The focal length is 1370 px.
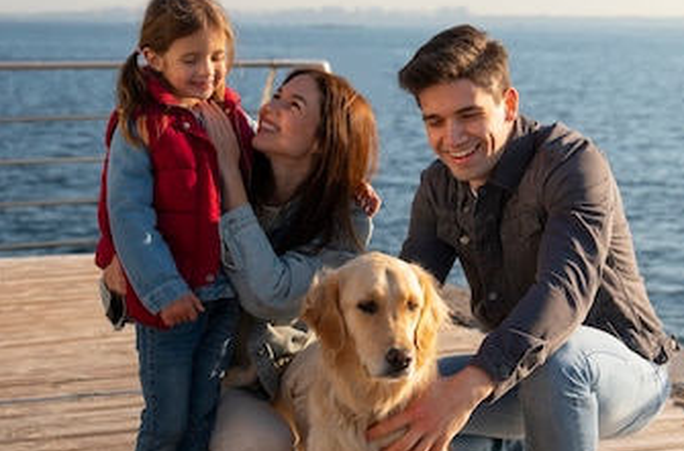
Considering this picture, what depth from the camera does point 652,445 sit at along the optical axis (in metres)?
4.03

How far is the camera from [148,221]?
3.03 m

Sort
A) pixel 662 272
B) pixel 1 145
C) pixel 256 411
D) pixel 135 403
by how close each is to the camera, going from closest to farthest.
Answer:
pixel 256 411
pixel 135 403
pixel 662 272
pixel 1 145

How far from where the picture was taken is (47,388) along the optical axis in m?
4.66

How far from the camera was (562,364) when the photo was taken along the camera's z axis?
9.23 ft

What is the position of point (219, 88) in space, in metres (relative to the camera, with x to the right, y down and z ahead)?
(-0.29, -0.32, 3.27)

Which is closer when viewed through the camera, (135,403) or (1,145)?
(135,403)

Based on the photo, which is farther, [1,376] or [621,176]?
[621,176]

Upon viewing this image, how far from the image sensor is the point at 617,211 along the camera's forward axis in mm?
3038

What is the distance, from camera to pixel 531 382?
282 centimetres

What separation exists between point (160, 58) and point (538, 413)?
1.16 m

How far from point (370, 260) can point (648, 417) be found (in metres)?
0.94

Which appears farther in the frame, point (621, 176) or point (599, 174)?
point (621, 176)

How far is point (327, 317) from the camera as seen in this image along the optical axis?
2.68m

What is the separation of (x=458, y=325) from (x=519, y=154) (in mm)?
2546

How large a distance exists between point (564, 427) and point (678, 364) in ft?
7.42

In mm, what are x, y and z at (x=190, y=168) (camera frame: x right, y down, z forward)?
(-338, -128, 3067)

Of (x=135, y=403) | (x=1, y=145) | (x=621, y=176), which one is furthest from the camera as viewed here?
(x=1, y=145)

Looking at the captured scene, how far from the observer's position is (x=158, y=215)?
3.10m

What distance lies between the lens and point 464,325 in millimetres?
5522

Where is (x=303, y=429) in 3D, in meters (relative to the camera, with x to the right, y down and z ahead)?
(-0.09, 0.48, 3.18)

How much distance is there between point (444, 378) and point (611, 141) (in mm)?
29249

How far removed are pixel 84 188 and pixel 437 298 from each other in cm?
2360
